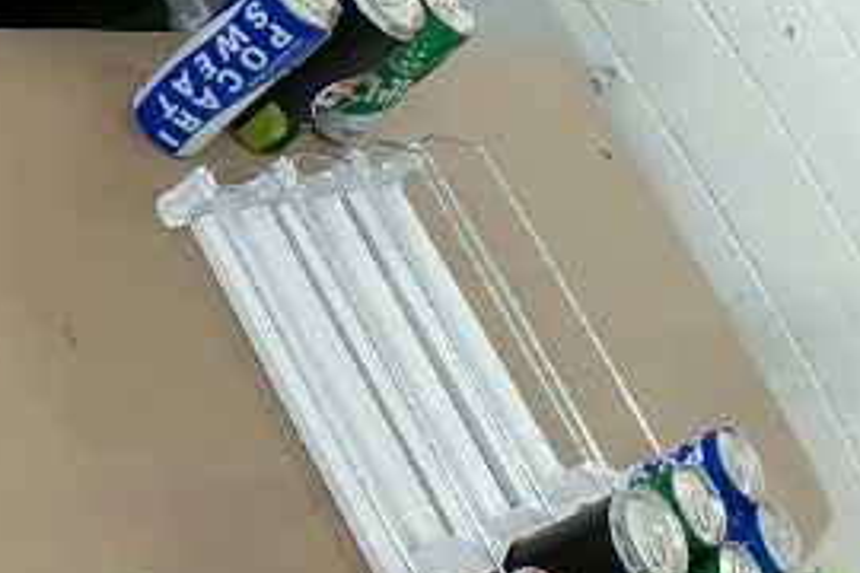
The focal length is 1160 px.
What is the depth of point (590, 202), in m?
1.046
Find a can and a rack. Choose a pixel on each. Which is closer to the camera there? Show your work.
Can: pixel (281, 14), depth ≈ 61.9 cm
Rack: pixel (358, 265), depth ≈ 73.5 cm
Comparison: 61.9 < 73.5
Closer: can
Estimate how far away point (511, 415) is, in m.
0.768
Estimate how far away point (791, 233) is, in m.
1.965
